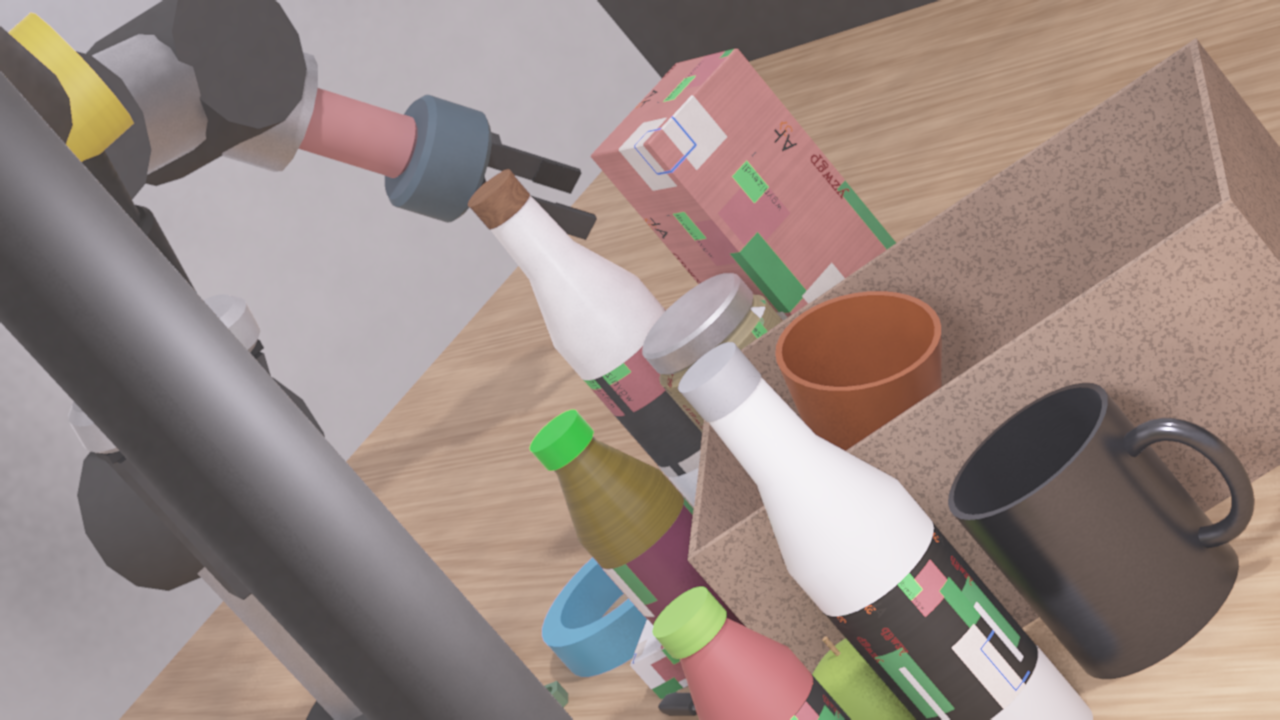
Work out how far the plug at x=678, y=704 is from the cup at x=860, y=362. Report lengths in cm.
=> Straight line: 22 centimetres.
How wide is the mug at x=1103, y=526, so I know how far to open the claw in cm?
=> Around 11 centimetres across.
